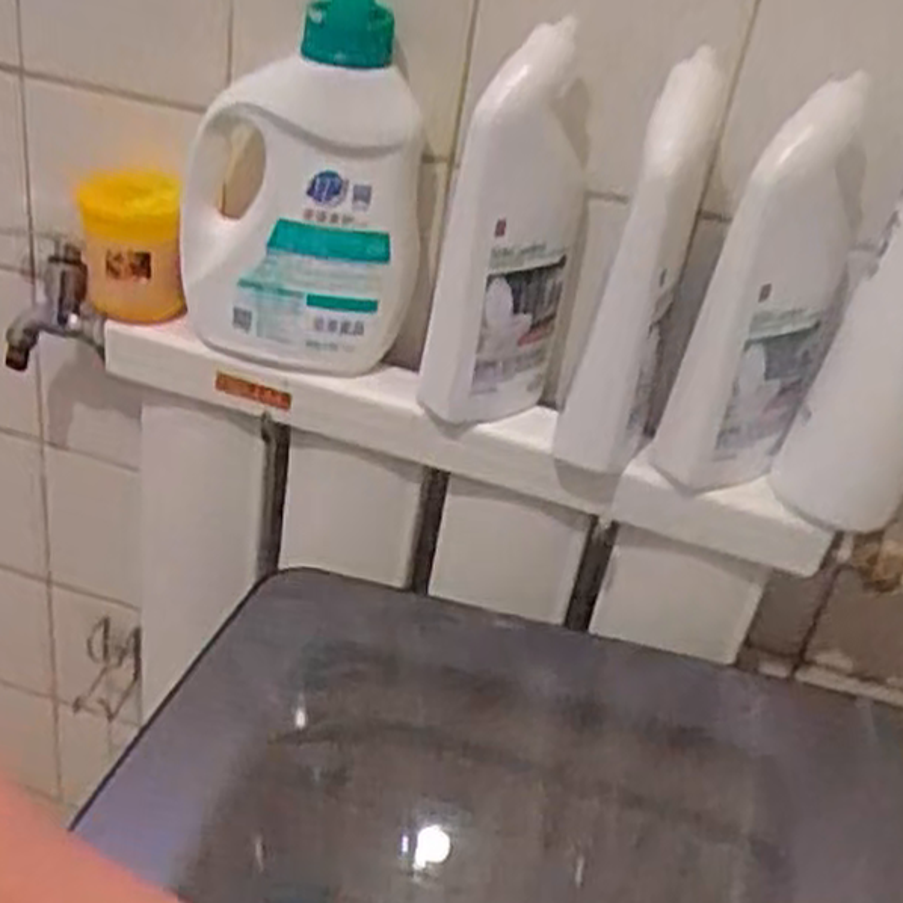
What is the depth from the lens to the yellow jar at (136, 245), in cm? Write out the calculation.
Edge pixels: (129, 167), (129, 324)
True size parallel to the image plane ≈ 10.8 cm
Size in the image = 324 - 167 = 157 px
Focal length ≈ 1170 px
Distance = focal length * true size / size in the image = 1170 * 10.8 / 157 = 80.5 cm
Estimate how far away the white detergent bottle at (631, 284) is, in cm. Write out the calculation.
Edge pixels: (713, 50), (586, 470)
True size parallel to the image plane ≈ 24.7 cm
Size in the image = sqrt((713 - 586)^2 + (470 - 50)^2) = 439 px
Distance = focal length * true size / size in the image = 1170 * 24.7 / 439 = 65.8 cm
